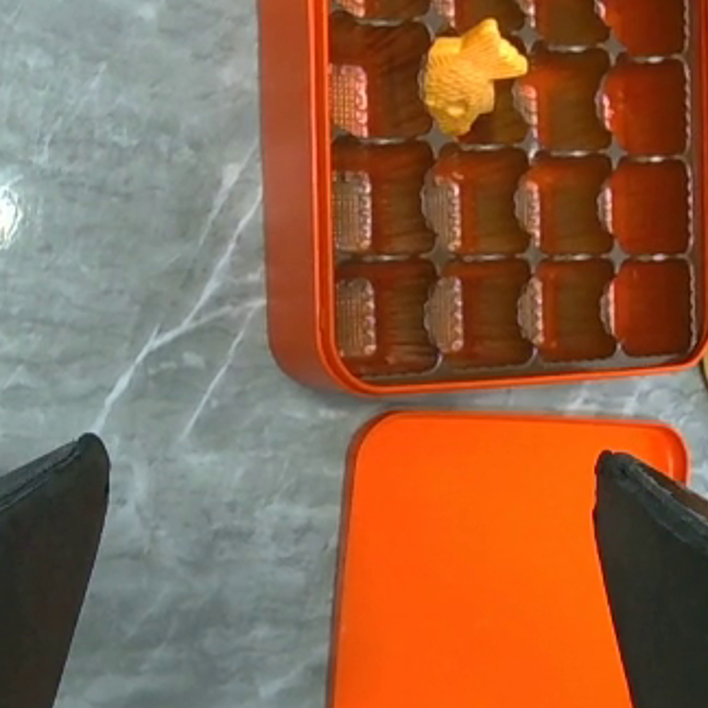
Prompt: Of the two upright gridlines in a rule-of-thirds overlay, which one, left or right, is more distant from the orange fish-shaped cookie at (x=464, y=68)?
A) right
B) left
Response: B) left

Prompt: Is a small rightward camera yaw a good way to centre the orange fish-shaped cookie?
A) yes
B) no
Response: A) yes

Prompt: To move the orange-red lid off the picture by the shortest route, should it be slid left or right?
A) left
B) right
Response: B) right

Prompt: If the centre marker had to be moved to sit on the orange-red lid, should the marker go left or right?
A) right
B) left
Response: A) right

